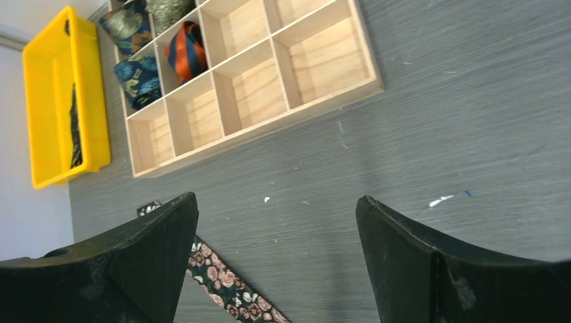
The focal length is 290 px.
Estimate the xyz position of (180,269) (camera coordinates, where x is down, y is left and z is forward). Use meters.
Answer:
(0.045, 0.043, 0.124)

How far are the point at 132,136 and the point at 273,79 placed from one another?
0.294 meters

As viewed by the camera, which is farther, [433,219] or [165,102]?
[165,102]

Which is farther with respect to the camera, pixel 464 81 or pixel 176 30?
pixel 176 30

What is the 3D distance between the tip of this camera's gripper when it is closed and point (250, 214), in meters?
0.316

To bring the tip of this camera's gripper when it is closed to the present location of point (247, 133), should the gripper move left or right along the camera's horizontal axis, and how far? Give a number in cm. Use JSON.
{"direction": "left", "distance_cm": 4.5}

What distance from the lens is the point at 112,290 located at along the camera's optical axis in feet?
0.244

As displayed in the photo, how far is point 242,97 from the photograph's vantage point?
1.524ft

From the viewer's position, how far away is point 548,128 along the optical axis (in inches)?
11.14

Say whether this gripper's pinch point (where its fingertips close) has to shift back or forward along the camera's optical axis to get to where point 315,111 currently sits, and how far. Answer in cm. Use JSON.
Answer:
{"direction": "forward", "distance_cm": 23.0}

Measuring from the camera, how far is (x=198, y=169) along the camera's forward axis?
0.513 metres

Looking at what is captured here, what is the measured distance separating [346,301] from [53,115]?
843 millimetres

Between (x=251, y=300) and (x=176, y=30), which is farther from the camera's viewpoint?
(x=176, y=30)

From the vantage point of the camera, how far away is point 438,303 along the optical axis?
0.073m

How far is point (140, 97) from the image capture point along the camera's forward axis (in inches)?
19.62

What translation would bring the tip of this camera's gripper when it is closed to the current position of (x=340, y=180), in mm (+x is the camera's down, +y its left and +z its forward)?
(3, -80, 236)

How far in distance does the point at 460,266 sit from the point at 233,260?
445mm

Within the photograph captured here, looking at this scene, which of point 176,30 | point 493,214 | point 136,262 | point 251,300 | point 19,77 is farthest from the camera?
point 19,77

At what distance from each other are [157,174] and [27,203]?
0.426 metres

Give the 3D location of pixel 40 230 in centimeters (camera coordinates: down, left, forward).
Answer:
(16.2, 59.7, 71.3)

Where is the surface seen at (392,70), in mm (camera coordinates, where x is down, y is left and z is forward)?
(-116, -135, 356)

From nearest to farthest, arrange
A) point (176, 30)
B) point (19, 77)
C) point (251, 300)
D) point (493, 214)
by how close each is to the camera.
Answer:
point (493, 214)
point (251, 300)
point (176, 30)
point (19, 77)

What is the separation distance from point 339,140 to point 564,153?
22.6 centimetres

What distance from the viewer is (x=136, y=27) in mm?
508

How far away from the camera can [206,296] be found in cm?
49.8

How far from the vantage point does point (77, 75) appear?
608mm
